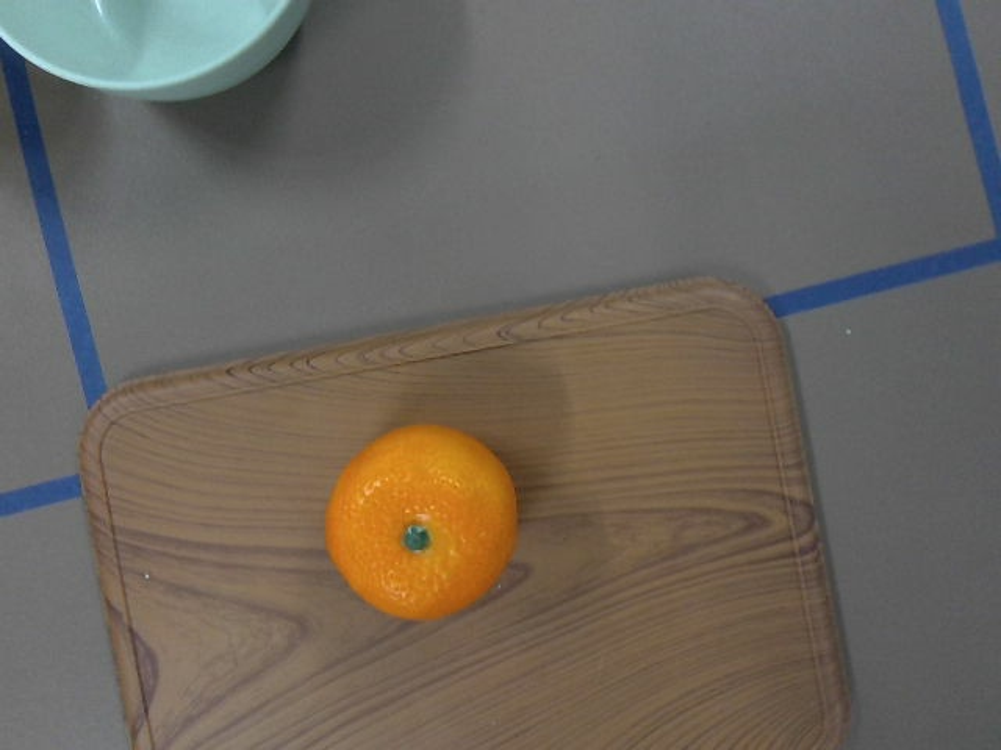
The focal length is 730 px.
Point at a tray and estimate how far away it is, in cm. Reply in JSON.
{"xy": [659, 616], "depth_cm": 30.3}
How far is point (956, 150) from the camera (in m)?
0.315
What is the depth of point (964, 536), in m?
0.311
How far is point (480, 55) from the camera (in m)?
0.318
